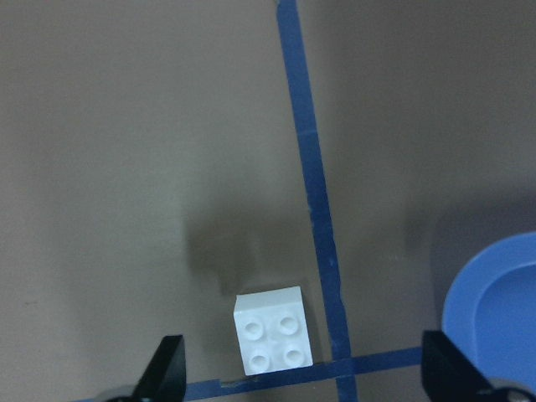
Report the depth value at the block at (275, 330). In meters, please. Approx. 0.177 m
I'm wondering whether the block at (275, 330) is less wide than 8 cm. Yes
